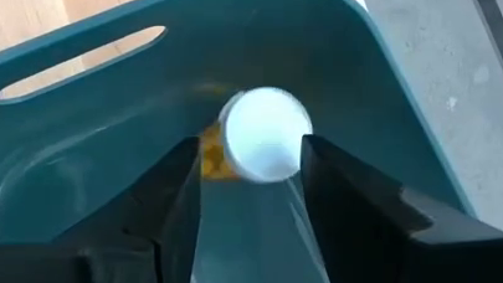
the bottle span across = 26 millimetres
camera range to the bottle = 110 millimetres
